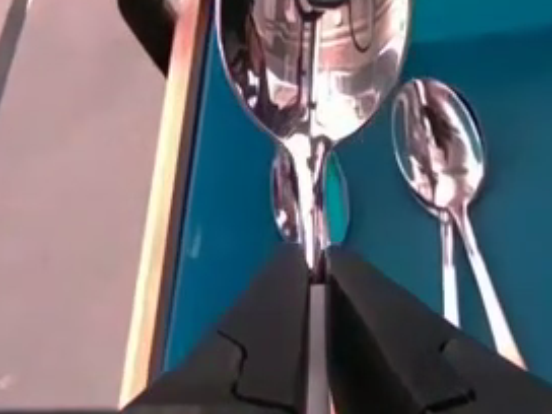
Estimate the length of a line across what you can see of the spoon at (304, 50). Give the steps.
Actual span ≈ 3.2 cm
Endpoints: (219, 46), (402, 55)
Apparent span = sqrt((402 - 219)^2 + (55 - 46)^2) = 183 px
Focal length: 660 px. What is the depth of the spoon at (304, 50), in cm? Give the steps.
Depth = focal length * actual span / apparent span = 660 * 3.2 / 183 = 11.5 cm
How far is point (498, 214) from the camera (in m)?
0.267
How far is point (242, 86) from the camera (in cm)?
11.7
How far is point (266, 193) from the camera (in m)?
0.297
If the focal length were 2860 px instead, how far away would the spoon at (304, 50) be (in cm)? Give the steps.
Depth = focal length * actual span / apparent span = 2860 * 3.2 / 183 = 50.0 cm
